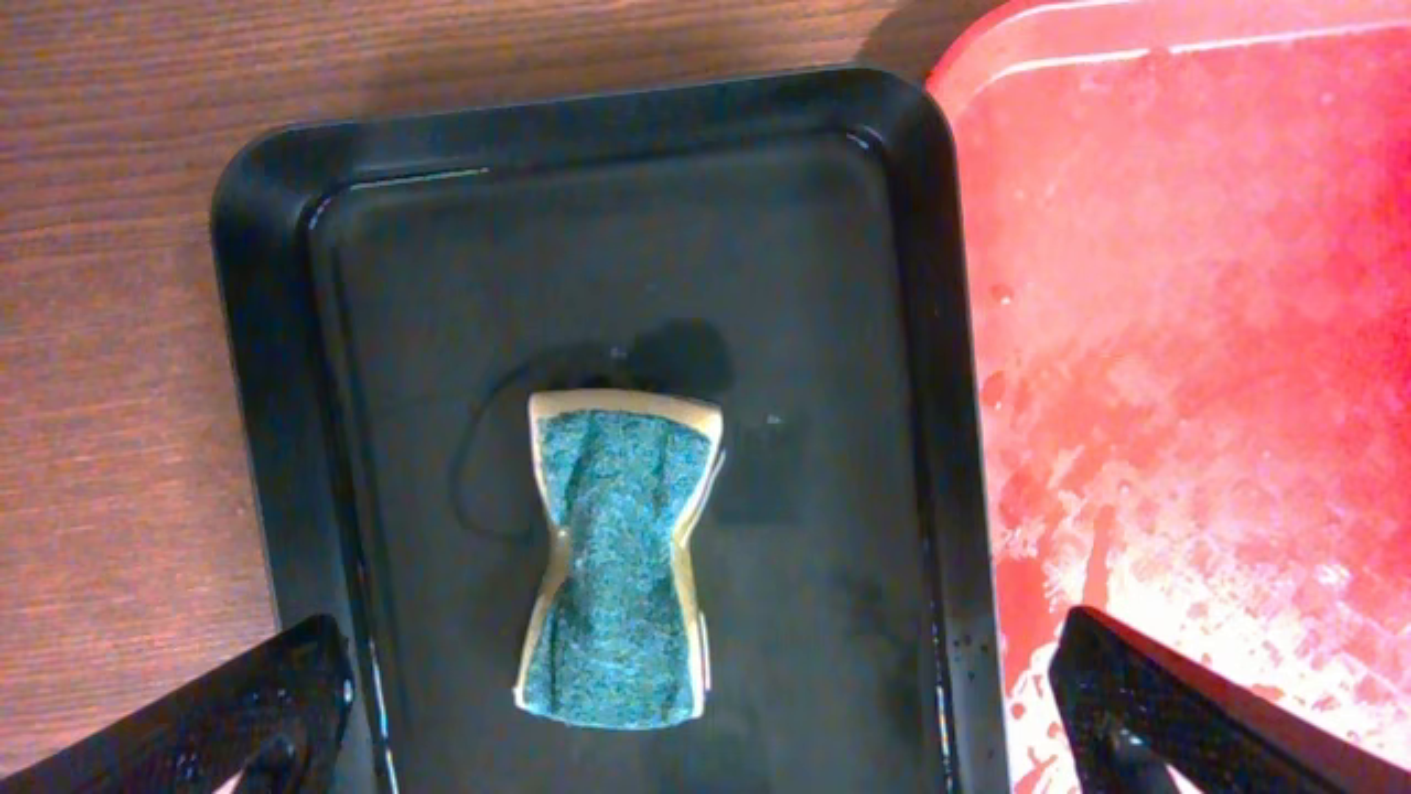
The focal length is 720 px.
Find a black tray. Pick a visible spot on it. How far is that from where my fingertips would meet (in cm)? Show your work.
Where the fingertips would meet: pixel (700, 651), depth ≈ 9.5 cm
Black tray: pixel (688, 241), depth ≈ 21.9 cm
Forward = object depth − fingertip depth = 21.9 − 9.5 = 12.4 cm
Right of the fingertips ≈ -0.5 cm
Down from the fingertips ≈ -8.2 cm
Straight-line distance = √(forward² + right² + down²) = √(12.4² + (-0.5)² + (-8.2)²) = 14.9 cm
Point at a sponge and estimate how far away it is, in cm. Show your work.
Position in the image: (614, 660)
Edge pixels: (610, 726), (628, 391)
Apparent size = √((628 − 610)² + (726 − 391)²) = 335 px
Physical size ≈ 9.4 cm
Depth = focal length × physical size / apparent size = 720 × 9.4 / 335 = 20.2 cm
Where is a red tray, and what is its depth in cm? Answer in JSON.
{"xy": [1182, 131], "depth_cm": 22.6}
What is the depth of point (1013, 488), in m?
0.231
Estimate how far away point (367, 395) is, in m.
0.219
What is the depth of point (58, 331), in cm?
22.0
